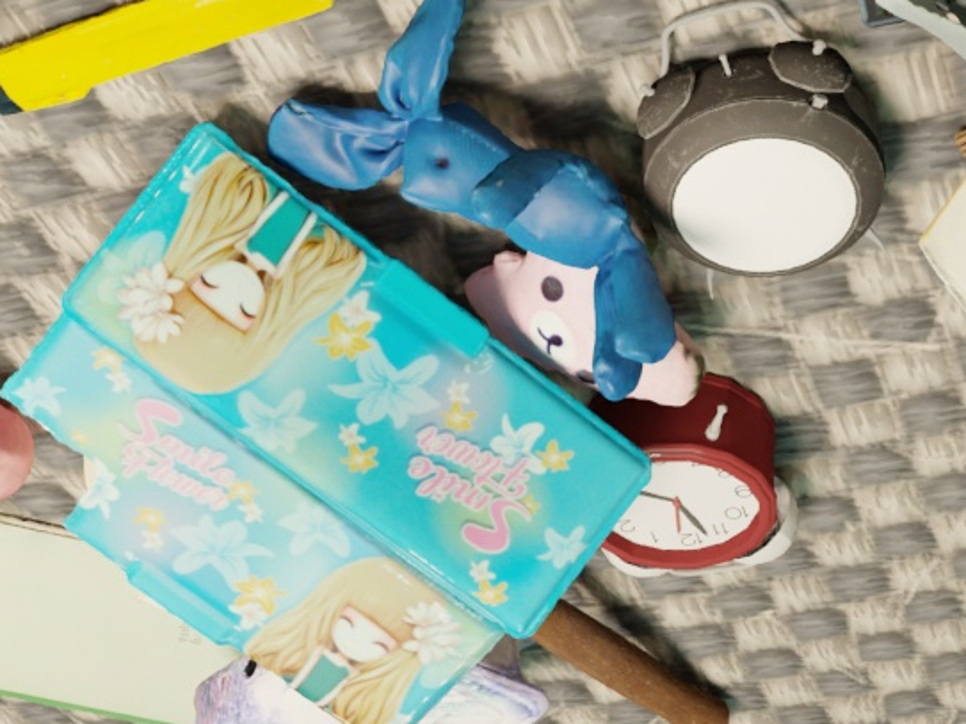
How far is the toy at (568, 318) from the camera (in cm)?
66.8
